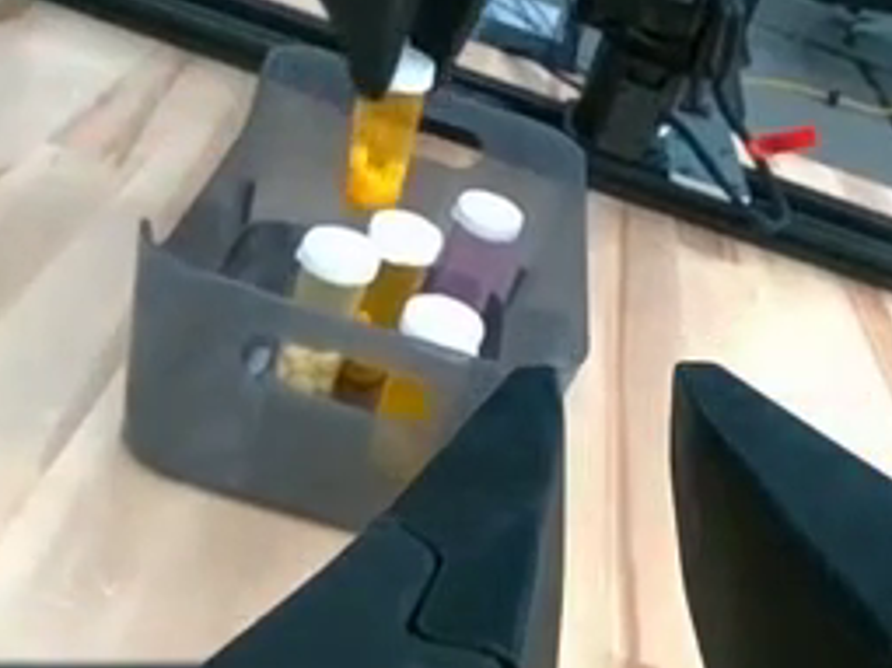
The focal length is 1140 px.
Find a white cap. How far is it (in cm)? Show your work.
Position in the image: (446, 323)
Endpoints: (404, 308), (483, 335)
Size in pixels = √((483 - 404)² + (335 - 308)²) = 83 px
Real size ≈ 2.7 cm
Distance = focal length · real size / size in pixels = 1140 · 2.7 / 83 = 37.1 cm
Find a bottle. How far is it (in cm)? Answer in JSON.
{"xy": [383, 120], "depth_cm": 40.0}
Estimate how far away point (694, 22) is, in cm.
62.1
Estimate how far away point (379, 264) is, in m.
0.393
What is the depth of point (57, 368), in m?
0.382
